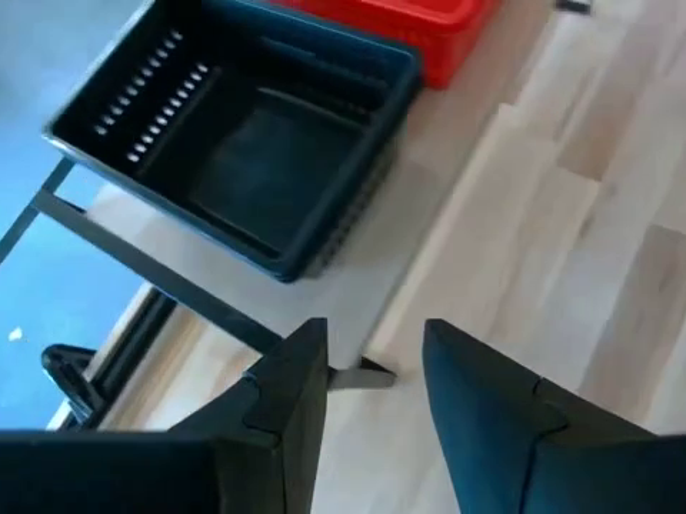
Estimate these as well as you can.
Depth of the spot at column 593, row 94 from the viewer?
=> The depth is 0.404 m.
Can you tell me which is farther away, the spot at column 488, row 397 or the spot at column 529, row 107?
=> The spot at column 529, row 107 is further away.
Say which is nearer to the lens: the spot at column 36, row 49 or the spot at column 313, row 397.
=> The spot at column 313, row 397, by the look of it.
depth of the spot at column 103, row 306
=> It's 1.494 m away.
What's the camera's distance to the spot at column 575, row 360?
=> Roughly 0.332 m.
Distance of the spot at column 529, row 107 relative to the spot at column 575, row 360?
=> Best guess: 0.223 m.
